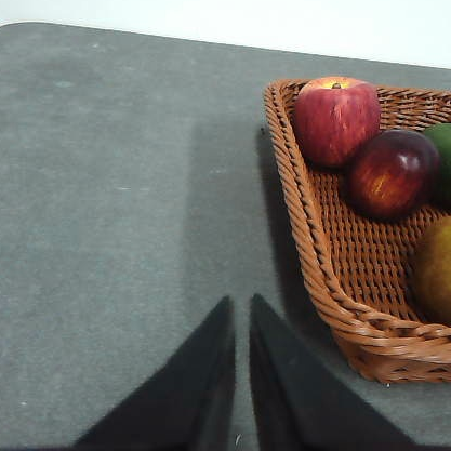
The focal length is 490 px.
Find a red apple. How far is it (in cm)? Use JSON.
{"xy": [336, 113], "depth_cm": 36.8}
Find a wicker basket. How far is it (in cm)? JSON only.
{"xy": [354, 256], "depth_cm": 31.8}
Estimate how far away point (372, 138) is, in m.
0.35
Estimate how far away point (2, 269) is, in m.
0.28
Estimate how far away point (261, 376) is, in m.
0.10
